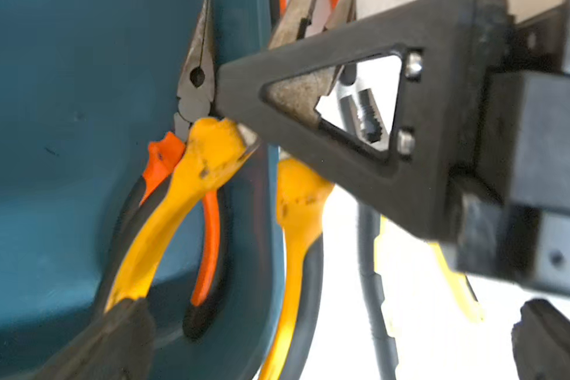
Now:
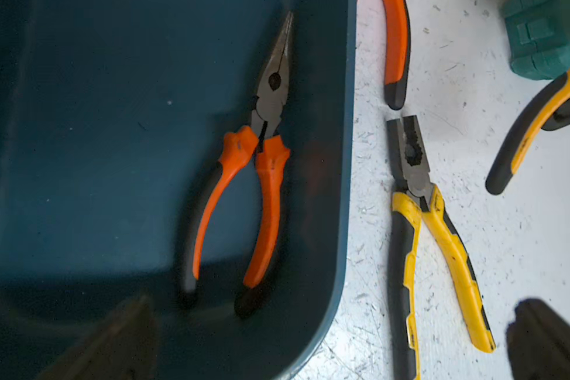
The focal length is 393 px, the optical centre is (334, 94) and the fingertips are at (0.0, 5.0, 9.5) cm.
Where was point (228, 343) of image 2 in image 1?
[174, 371]
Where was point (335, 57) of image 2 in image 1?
[254, 40]
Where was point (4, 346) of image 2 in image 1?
out of view
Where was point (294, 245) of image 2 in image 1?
[238, 250]
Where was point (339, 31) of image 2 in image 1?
[253, 10]
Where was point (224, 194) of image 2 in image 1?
[153, 210]
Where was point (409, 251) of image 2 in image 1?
[378, 234]
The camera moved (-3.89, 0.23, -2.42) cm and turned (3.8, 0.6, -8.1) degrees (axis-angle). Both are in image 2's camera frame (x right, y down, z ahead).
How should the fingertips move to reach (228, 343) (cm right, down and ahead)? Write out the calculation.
Same point in image 1: (174, 371)
Lens distortion: small
With the camera's turn undone = (174, 371) rotated by (-3.8, -0.6, 8.1) degrees = (120, 386)
Disparity in x = 120 − 228 = -108 px
Pixels from centre = 120 − 334 = -214 px
Depth = (focal length × move right − pixels from centre × move ahead) / disparity = (393 × (-3.89) − (-214) × (-2.42)) / (-108) = (-1528.77 − 517.88) / (-108) = -2046.65 / (-108) = 19.0 cm
Right of the camera ≈ -5.1 cm
Down from the camera ≈ 11.3 cm
From the fingertips = (right, down, depth) − fingertips = (-5.1, 11.3, 19.0) − (0.0, 5.0, 9.5) = (-5.1, 6.3, 9.5) cm
Between the fingers? no
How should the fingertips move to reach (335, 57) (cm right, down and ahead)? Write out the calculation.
Same point in image 1: (254, 40)
Lens distortion: small
With the camera's turn undone = (254, 40) rotated by (-3.8, -0.6, 8.1) degrees = (257, 55)
Disparity in x = 257 − 335 = -78 px
Pixels from centre = 257 − 334 = -77 px
Depth = (focal length × move right − pixels from centre × move ahead) / disparity = (393 × (-3.89) − (-77) × (-2.42)) / (-78) = (-1528.77 − 186.34) / (-78) = -1715.11 / (-78) = 22.0 cm
Right of the camera = (x − centre x) × depth / focal length = (335 − 334) × 22.0 / 393 = 0.1 cm
Down from the camera = (y − centre y) × depth / focal length = (57 − 94) × 22.0 / 393 = -2.1 cm
From the fingertips = (right, down, depth) − fingertips = (0.1, -2.1, 22.0) − (0.0, 5.0, 9.5) = (0.1, -7.1, 12.5) cm
Between the fingers? no
